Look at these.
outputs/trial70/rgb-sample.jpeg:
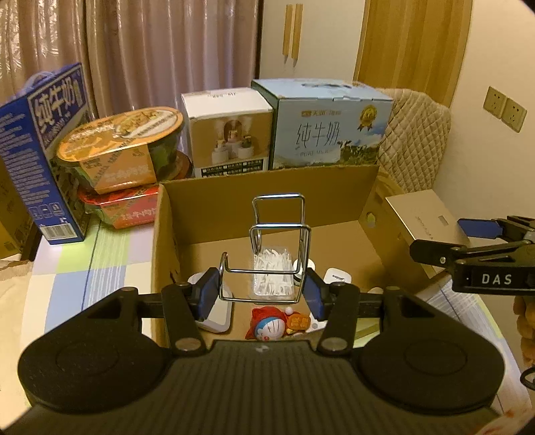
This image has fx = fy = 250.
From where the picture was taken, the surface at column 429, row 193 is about 225 millimetres away.
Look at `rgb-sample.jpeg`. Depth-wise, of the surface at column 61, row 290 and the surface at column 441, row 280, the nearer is the surface at column 441, row 280.
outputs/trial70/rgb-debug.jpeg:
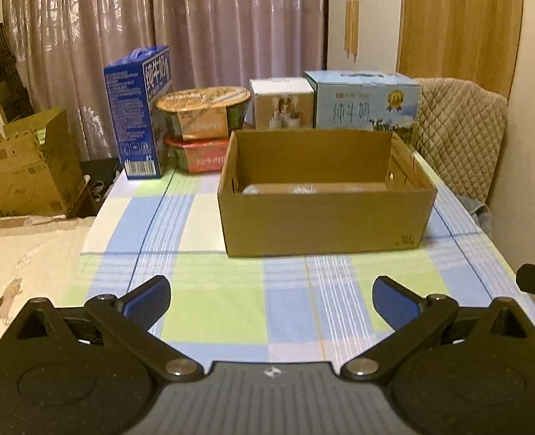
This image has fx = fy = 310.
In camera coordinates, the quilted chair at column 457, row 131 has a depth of 801 millimetres.
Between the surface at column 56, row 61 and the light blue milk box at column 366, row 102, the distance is 1686 millimetres.
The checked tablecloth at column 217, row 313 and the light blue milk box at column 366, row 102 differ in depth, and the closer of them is the checked tablecloth.
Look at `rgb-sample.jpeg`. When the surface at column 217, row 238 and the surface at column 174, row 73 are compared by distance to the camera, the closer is the surface at column 217, row 238.
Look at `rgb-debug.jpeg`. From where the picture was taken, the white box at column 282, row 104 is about 632 millimetres away.
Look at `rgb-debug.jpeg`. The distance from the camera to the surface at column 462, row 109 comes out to 763 millimetres.
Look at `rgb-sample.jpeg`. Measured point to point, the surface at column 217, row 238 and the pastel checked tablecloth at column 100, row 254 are 207 millimetres apart.
